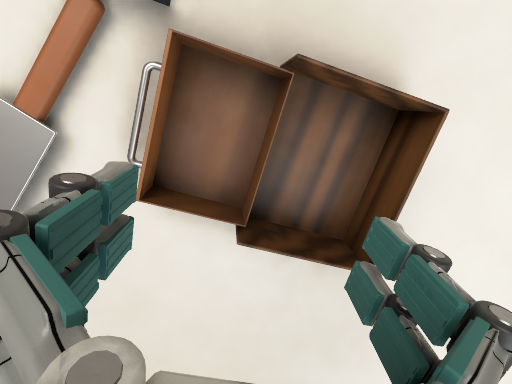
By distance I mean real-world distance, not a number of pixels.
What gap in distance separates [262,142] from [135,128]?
0.453ft

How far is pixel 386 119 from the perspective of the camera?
338 millimetres

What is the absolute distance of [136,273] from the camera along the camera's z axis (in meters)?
0.373

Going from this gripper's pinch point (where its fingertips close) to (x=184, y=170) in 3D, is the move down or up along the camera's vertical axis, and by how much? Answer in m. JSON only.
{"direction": "up", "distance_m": 0.047}

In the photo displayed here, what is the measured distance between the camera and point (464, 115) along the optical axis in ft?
1.148

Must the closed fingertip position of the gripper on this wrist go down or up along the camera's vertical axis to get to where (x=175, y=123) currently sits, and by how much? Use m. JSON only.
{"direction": "up", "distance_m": 0.099}

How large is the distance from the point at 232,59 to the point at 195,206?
0.161 meters

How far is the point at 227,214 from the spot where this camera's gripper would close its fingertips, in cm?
17.4

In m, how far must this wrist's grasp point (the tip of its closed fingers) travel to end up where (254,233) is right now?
0.171

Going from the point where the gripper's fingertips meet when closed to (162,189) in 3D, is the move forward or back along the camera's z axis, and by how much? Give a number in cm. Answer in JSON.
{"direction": "forward", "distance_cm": 18.3}

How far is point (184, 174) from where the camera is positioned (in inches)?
13.13

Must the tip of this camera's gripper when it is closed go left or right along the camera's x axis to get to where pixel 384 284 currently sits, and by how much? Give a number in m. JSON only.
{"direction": "right", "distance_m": 0.067}

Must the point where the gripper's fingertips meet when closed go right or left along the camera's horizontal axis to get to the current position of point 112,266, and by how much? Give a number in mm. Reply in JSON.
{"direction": "left", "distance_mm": 63}

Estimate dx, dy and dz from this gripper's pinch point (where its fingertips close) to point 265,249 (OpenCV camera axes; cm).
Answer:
(1.2, 3.9, 14.3)

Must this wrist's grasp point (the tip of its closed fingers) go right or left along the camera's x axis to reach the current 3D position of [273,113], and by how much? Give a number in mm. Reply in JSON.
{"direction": "right", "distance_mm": 22}

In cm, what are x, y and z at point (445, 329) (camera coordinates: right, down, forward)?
(6.2, 4.5, 9.2)

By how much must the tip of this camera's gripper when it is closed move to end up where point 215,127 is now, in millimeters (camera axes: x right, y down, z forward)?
(-44, -95, 173)

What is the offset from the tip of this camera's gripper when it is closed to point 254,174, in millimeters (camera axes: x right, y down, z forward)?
(1, -42, 179)

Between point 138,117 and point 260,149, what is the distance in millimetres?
136

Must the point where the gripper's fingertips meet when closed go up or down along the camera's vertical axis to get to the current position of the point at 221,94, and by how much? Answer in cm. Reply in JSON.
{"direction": "up", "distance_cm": 13.0}
